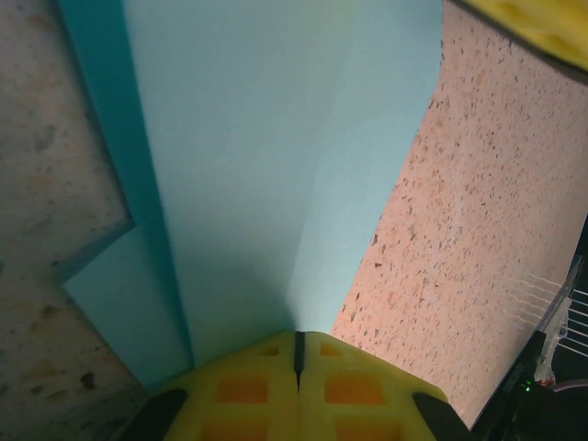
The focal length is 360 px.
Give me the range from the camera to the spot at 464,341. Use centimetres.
21.2 centimetres.

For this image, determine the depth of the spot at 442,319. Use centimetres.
17.3 centimetres.

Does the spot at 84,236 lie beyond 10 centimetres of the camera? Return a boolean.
False

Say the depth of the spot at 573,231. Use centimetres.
41.4 centimetres.

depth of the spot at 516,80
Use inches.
6.1 inches.

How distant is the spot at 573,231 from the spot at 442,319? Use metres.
0.353 metres.

